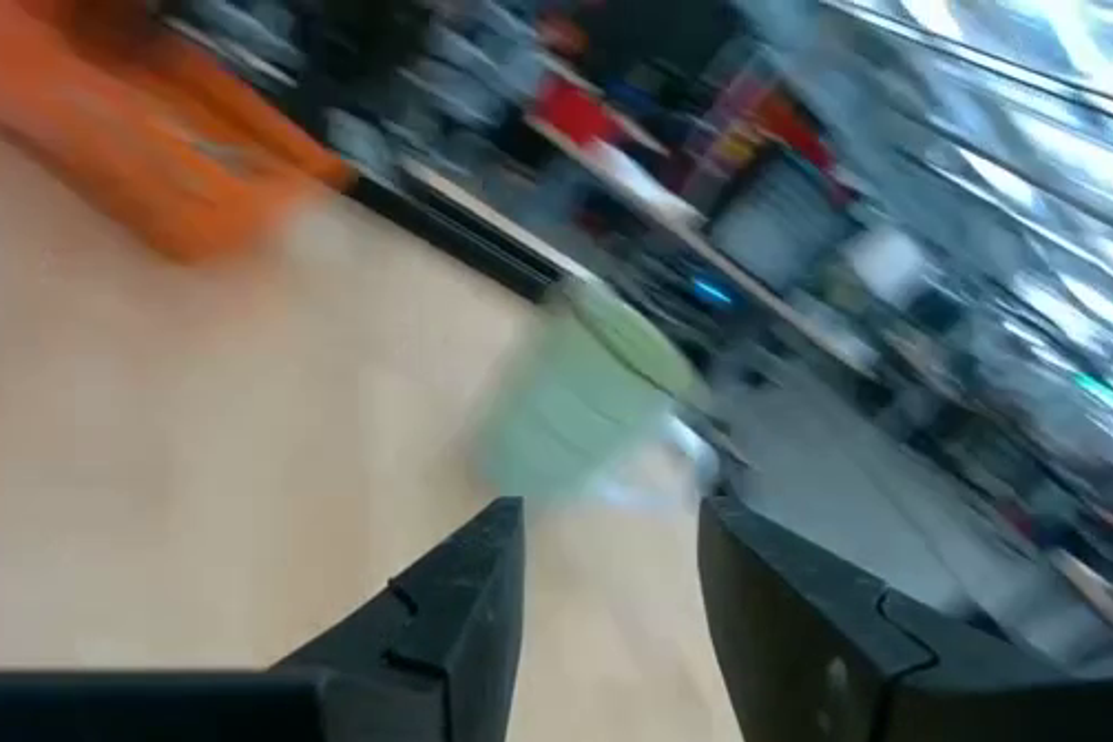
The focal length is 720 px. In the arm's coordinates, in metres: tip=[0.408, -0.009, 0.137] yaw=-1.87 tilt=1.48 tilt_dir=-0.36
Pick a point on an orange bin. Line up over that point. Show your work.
Orange bin: at (160, 134)
Where the gripper would land: below the image
Error right in the image ≈ -0.160 m
Error up in the image ≈ 0.236 m
Image right, in the arm's axes = (cos(yaw), sin(yaw)) = (cos(-1.87), sin(-1.87)) = (-0.295, -0.956)
Image up, in the arm's axes = (-sin(yaw), cos(yaw)) = (0.956, -0.295)
Move = error right × image right + error up × image up = -0.160 × (-0.295, -0.956) + 0.236 × (0.956, -0.295) = (0.273, 0.083) m
Target = tip + move = (0.408, -0.009) + (0.273, 0.083) = (0.681, 0.074) m
Distance to move = √(0.273² + 0.083²) = 0.285 m
Lined up before moving (within 0.02 m)? 0.285 ≥ 0.02, so no
